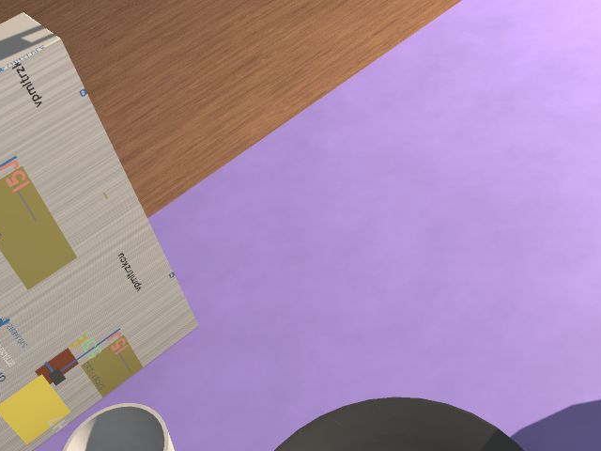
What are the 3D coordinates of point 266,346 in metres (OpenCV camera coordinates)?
(-0.031, 0.108, 0.694)

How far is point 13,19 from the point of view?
545 mm

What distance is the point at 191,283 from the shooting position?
0.768 metres

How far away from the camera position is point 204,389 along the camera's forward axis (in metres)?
0.674

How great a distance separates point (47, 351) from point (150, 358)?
10.6 centimetres

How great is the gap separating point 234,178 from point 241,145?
1.145 metres

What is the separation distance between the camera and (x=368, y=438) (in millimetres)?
595

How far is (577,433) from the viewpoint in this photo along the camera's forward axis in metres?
0.576

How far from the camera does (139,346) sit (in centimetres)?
68.9

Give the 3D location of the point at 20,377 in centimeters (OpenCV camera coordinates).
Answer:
(-22.3, 12.1, 62.0)

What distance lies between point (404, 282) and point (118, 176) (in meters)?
0.279

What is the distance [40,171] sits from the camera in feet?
1.795

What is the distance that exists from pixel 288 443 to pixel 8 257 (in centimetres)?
25.0

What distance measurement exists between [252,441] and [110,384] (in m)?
0.146

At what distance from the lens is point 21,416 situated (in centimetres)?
64.0

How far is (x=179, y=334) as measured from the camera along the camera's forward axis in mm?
715

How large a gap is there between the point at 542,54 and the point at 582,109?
0.115m

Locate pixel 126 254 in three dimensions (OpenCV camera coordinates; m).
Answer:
(-0.142, 0.023, 0.631)
